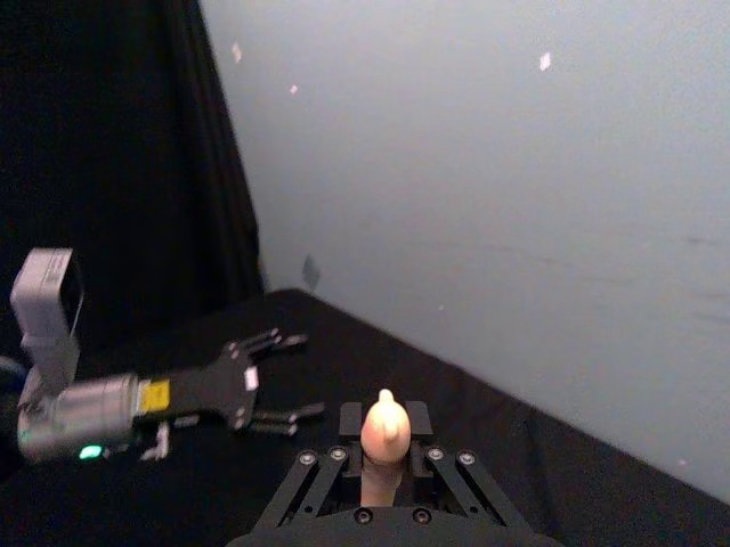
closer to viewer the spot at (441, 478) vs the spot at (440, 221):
The spot at (441, 478)
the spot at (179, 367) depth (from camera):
66.7 cm
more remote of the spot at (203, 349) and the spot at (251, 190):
The spot at (251, 190)
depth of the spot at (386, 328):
69.8 cm
